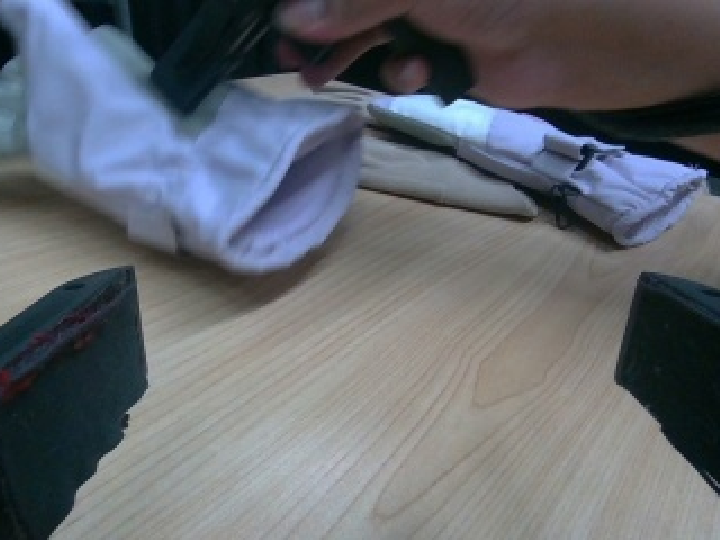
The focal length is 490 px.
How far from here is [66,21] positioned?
0.22 meters

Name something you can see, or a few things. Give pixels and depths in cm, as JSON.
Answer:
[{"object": "glove", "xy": [196, 169], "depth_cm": 21.8}]

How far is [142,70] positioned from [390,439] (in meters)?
0.20

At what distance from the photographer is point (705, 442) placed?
0.244 feet

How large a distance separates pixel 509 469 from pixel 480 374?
0.04 meters

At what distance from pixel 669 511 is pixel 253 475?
126 millimetres

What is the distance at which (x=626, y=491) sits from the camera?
155 millimetres

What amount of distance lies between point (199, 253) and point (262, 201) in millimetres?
38

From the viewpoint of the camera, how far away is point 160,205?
8.32 inches

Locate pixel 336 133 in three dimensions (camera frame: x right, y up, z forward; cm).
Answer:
(-1.2, 6.5, 23.2)

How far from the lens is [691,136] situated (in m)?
0.20

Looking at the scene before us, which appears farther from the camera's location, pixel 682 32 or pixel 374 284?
pixel 374 284

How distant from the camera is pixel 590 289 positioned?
0.838ft

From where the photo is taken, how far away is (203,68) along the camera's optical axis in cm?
21.7

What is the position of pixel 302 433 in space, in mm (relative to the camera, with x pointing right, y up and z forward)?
(-19, -54, 160)

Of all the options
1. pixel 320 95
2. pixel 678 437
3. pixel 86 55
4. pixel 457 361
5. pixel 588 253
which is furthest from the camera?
pixel 320 95

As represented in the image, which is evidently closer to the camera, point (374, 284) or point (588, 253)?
point (374, 284)

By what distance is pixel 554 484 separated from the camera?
0.15 m
